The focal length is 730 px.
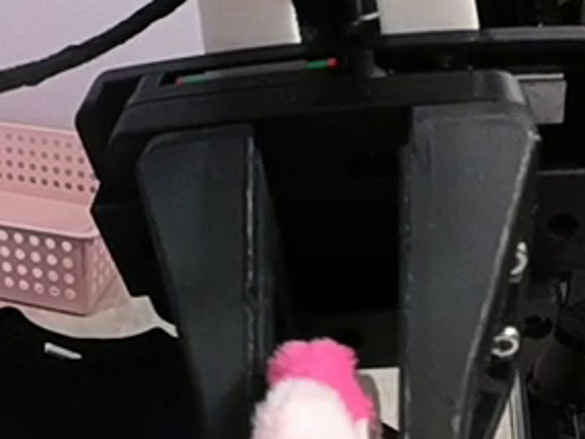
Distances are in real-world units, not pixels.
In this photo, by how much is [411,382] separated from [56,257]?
524 mm

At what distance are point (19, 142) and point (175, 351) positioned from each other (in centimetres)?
34.9

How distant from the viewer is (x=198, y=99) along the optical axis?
12.6 centimetres

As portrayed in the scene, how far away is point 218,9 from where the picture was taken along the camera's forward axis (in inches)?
5.42

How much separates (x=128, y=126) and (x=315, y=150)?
0.03 meters

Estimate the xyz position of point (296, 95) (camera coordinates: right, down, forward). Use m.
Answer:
(0.001, -0.021, 0.121)

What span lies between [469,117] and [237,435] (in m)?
0.06

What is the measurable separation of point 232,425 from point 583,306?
474 millimetres

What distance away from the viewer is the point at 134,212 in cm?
13.1

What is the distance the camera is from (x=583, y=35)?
12.3 centimetres

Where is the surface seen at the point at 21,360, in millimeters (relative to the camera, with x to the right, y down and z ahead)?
(-211, 104, 528)

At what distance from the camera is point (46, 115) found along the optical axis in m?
0.79

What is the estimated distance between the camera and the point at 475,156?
0.10 metres

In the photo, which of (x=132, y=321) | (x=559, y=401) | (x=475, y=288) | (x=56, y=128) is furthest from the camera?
(x=56, y=128)

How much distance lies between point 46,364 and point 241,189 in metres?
0.47

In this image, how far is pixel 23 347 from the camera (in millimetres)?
540

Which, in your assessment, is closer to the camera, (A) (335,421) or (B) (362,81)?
(A) (335,421)

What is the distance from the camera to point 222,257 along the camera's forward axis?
0.10m

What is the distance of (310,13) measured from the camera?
13.4 centimetres

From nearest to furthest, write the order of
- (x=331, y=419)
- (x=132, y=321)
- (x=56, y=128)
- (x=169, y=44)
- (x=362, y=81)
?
(x=331, y=419) → (x=362, y=81) → (x=132, y=321) → (x=169, y=44) → (x=56, y=128)

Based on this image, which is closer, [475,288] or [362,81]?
[475,288]

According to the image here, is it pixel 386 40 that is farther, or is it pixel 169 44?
pixel 169 44

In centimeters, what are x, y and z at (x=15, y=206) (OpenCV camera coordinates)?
(-30.4, -2.0, 76.3)
